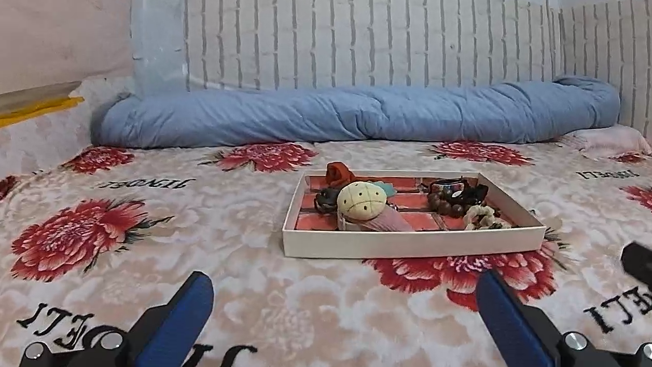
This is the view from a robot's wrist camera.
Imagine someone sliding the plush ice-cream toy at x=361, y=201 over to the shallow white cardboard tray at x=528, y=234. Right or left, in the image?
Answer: Right.
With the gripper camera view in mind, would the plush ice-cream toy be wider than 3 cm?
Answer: Yep.
